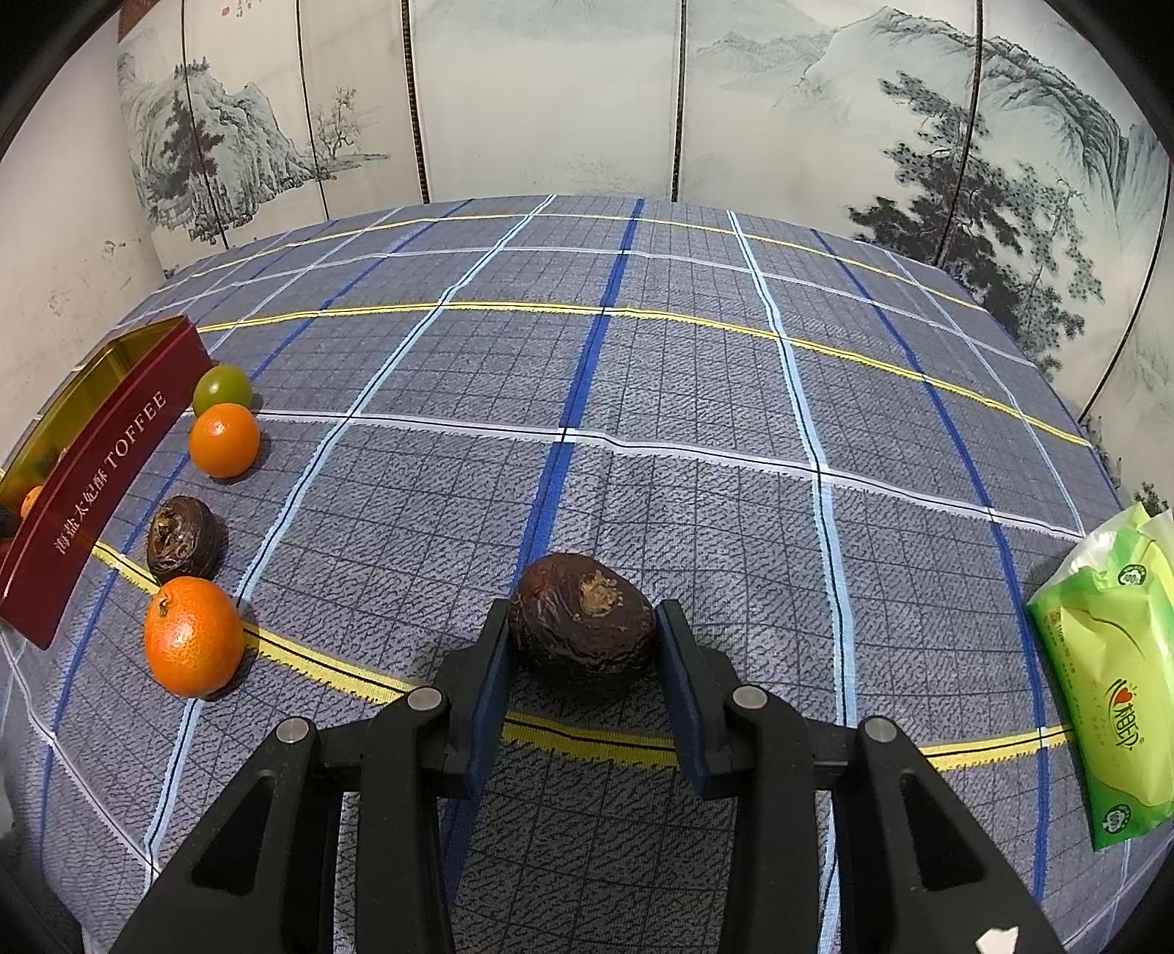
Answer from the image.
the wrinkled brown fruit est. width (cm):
3.7
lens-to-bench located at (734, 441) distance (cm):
17.6
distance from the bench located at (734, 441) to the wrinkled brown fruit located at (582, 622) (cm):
11.0
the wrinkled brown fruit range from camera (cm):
10.0
